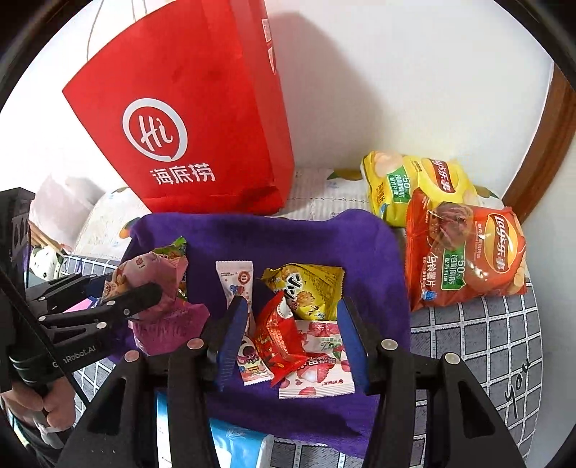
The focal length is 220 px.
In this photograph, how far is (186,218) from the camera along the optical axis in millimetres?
259

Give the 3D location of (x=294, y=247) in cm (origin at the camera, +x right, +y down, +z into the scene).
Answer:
(0.2, 0.3, 24.0)

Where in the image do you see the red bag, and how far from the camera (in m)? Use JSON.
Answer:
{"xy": [194, 118], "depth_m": 0.157}

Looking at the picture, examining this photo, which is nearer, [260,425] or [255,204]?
[260,425]

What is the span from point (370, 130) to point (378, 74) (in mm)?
89

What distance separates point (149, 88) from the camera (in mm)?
123

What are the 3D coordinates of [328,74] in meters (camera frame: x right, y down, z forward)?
(0.044, -0.211, 0.213)

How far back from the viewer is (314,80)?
0.221 metres

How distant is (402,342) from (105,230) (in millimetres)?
514

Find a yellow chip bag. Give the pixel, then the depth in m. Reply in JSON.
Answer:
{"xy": [414, 183], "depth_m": 0.221}

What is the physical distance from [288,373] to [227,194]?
7.84 inches

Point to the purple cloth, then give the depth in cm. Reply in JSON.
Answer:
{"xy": [288, 230], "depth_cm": 23.7}

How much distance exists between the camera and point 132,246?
251mm

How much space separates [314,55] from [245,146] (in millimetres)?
153

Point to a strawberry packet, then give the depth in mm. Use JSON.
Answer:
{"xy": [320, 374], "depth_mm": 167}

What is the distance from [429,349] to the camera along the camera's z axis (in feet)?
0.566

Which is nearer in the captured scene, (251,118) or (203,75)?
(203,75)

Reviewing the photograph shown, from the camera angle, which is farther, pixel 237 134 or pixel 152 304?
pixel 237 134

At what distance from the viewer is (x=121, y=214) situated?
1.131 ft

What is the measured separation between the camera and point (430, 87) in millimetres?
194

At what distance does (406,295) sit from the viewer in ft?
0.568

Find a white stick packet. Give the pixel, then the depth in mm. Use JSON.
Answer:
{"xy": [237, 284], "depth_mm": 201}

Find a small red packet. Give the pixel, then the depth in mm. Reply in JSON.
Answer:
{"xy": [279, 342], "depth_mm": 161}
